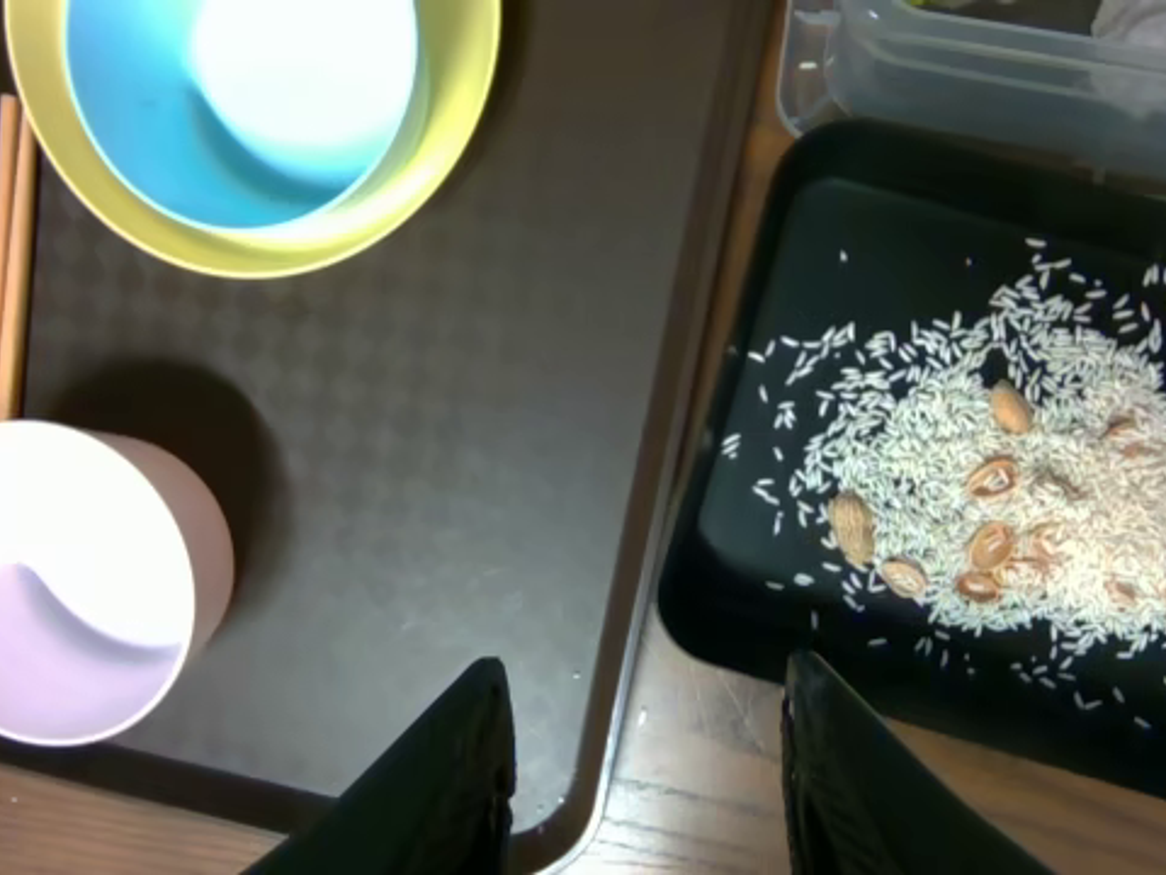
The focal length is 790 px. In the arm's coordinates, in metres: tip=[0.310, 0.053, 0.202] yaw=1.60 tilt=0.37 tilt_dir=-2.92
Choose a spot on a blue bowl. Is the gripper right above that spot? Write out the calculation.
Blue bowl: at (171, 149)
Where the gripper would land: (674, 487)
Gap right in the image ~ -0.183 m
Gap up in the image ~ 0.122 m
Image right, in the arm's axes = (cos(yaw), sin(yaw)) = (cos(1.60), sin(1.60)) = (-0.029, 1.000)
Image up, in the arm's axes = (-sin(yaw), cos(yaw)) = (-1.000, -0.029)
Move = gap right * image right + gap up * image up = -0.183 * (-0.029, 1.000) + 0.122 * (-1.000, -0.029) = (-0.117, -0.187) m
New position = tip + move = (0.310, 0.053) + (-0.117, -0.187) = (0.193, -0.134) m
Length of the move = sqrt((-0.117)**2 + (-0.187)**2) = 0.221 m
Lined up (within 0.02 m)? 0.221 >= 0.02, so no
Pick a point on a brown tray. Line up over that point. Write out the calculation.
Brown tray: at (414, 402)
Where the gripper would land: (674, 487)
Gap right in the image ~ -0.102 m
Gap up in the image ~ 0.031 m
Image right, in the arm's axes = (cos(yaw), sin(yaw)) = (cos(1.60), sin(1.60)) = (-0.029, 1.000)
Image up, in the arm's axes = (-sin(yaw), cos(yaw)) = (-1.000, -0.029)
Move = gap right * image right + gap up * image up = -0.102 * (-0.029, 1.000) + 0.031 * (-1.000, -0.029) = (-0.028, -0.103) m
New position = tip + move = (0.310, 0.053) + (-0.028, -0.103) = (0.282, -0.050) m
Length of the move = sqrt((-0.028)**2 + (-0.103)**2) = 0.107 m
Lined up before the move (within 0.02 m)? 0.107 >= 0.02, so no
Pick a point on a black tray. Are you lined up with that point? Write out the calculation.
Black tray: at (890, 198)
Where the gripper would land: (674, 487)
Gap right in the image ~ 0.077 m
Gap up in the image ~ 0.108 m
Image right, in the arm's axes = (cos(yaw), sin(yaw)) = (cos(1.60), sin(1.60)) = (-0.029, 1.000)
Image up, in the arm's axes = (-sin(yaw), cos(yaw)) = (-1.000, -0.029)
Move = gap right * image right + gap up * image up = 0.077 * (-0.029, 1.000) + 0.108 * (-1.000, -0.029) = (-0.110, 0.074) m
New position = tip + move = (0.310, 0.053) + (-0.110, 0.074) = (0.200, 0.127) m
Length of the move = sqrt((-0.110)**2 + 0.074**2) = 0.133 m
Lined up (within 0.02 m)? 0.133 >= 0.02, so no
